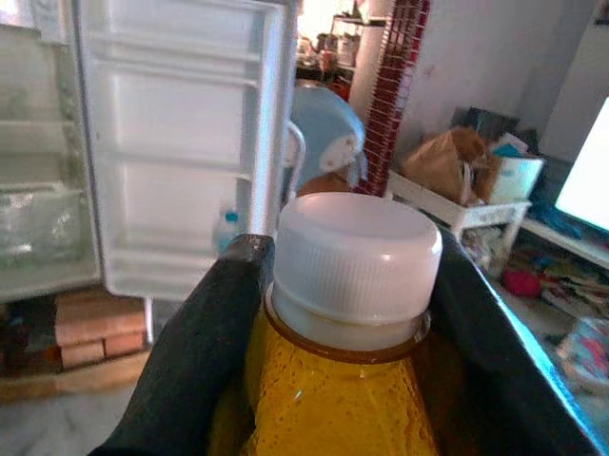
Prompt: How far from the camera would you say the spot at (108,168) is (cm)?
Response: 82.6 cm

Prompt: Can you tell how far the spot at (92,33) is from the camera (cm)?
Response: 69.6 cm

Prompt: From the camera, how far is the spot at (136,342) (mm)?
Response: 1057 mm

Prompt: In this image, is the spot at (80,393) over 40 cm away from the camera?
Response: yes

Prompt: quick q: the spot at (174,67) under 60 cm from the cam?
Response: no

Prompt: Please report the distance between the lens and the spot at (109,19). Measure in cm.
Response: 74.5 cm

